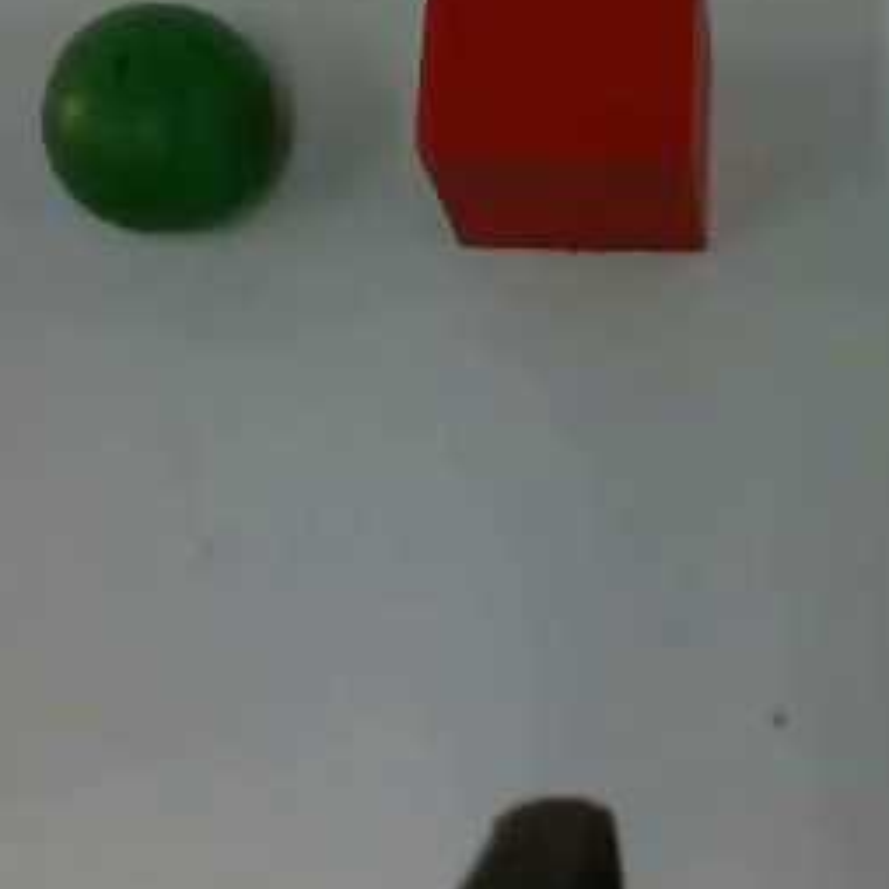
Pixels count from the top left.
The green ball seen at (162, 117) has a width of 4cm.
The actual distance between the green ball seen at (162, 117) and the red cube seen at (568, 78) is close to 8cm.
The red cube seen at (568, 78) has a depth from the camera of 37cm.
Seen from the camera, the green ball seen at (162, 117) lies at a depth of 39cm.
